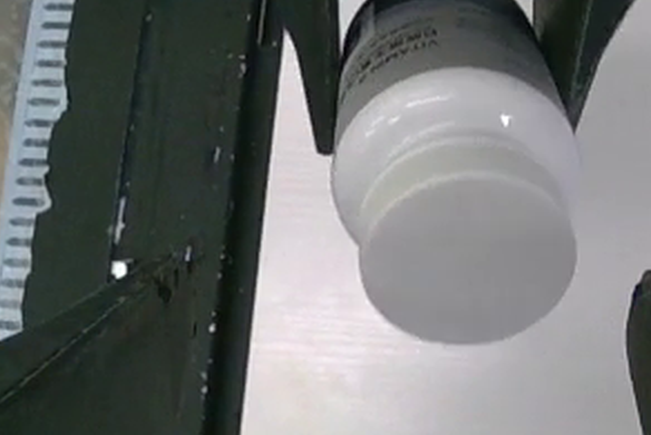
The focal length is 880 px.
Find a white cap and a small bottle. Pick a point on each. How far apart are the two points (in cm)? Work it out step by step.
White cap: at (467, 237), depth ≈ 15.1 cm
Small bottle: at (455, 170), depth ≈ 14.6 cm
Difference in the image plane ≈ 1.2 cm
Depth difference = 15.1 - 14.6 = 0.5 cm
Total distance = sqrt(difference in the image plane^2 + depth difference^2) = sqrt(1.2^2 + 0.5^2) = 1.3 cm
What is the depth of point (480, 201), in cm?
14.7
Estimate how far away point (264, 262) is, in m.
0.447
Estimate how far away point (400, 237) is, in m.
0.151
